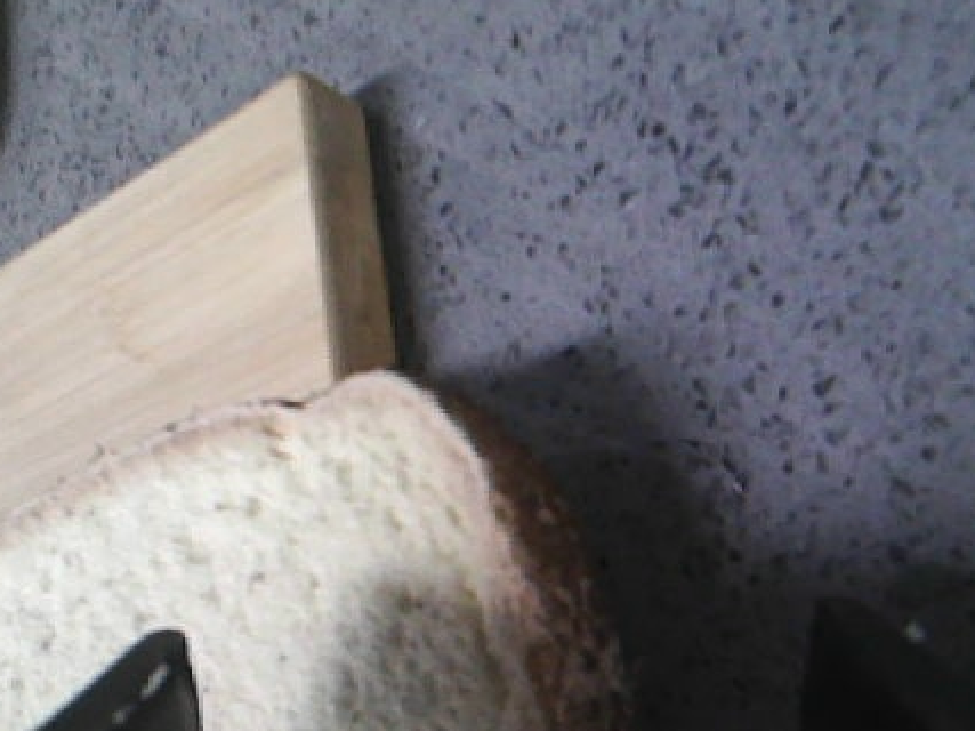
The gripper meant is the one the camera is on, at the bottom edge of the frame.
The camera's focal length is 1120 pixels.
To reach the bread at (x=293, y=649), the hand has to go left.
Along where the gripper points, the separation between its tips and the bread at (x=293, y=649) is 2.6 centimetres.
